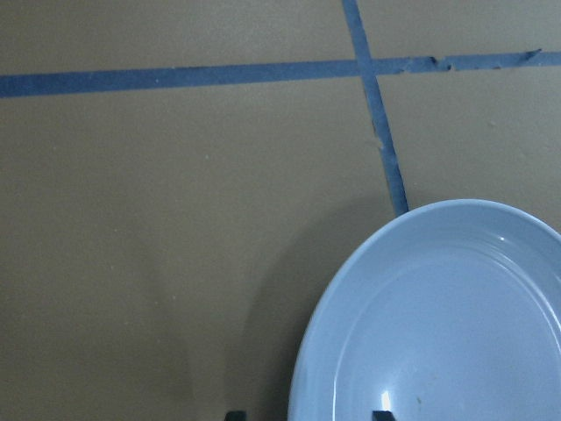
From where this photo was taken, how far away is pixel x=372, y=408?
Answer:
191 mm
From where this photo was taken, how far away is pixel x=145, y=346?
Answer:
169 mm
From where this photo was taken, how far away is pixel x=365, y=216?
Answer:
212 mm
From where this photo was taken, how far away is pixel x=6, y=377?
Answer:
152 mm
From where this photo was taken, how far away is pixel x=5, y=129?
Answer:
167 mm
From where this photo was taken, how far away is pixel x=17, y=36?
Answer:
174 mm
